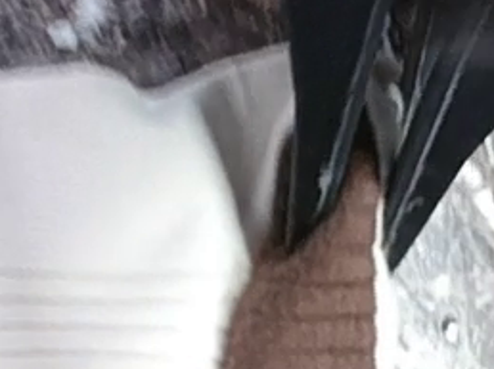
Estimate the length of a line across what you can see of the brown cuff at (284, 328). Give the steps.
Actual size ≈ 2.9 cm
Opposite edges: (231, 323), (376, 337)
Size in pixels = √((376 - 231)² + (337 - 323)²) = 146 px
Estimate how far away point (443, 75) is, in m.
0.102
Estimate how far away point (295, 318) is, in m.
0.121
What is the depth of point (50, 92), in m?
0.137
